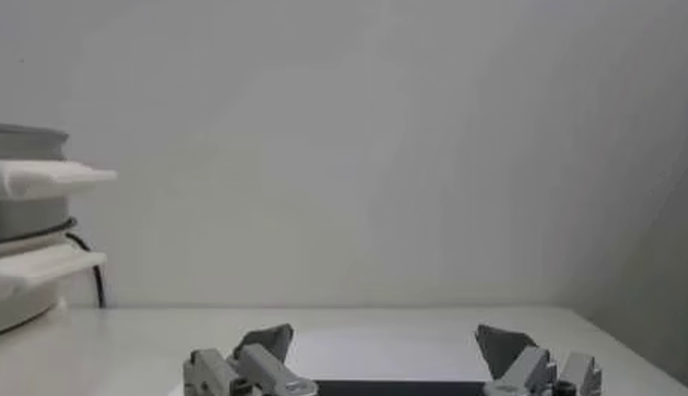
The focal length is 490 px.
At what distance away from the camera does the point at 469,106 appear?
64.5 cm

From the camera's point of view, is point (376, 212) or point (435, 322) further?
point (376, 212)

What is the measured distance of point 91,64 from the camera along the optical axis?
64.3 cm

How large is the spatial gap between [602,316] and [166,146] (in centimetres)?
64.7

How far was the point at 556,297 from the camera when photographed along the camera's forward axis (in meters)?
0.670

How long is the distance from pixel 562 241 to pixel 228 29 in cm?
52.9

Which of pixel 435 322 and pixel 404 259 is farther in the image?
pixel 404 259

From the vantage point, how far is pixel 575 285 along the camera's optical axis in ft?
2.196

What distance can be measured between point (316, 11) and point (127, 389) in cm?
48.2

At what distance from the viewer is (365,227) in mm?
659

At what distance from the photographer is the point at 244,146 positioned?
649 millimetres

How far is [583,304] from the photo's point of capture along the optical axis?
67.2cm

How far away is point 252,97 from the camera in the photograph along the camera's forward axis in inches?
25.34

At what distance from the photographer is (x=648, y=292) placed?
672mm

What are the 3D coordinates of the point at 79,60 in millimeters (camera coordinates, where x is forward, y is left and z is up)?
(643, 338, 176)

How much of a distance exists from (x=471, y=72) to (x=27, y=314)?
548 mm

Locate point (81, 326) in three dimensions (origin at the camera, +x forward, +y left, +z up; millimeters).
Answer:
(595, 319, -157)

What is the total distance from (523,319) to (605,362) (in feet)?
0.465

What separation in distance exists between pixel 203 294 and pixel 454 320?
33.9 centimetres

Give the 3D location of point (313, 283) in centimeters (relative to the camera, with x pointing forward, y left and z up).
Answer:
(66.6, 4.1, -11.8)
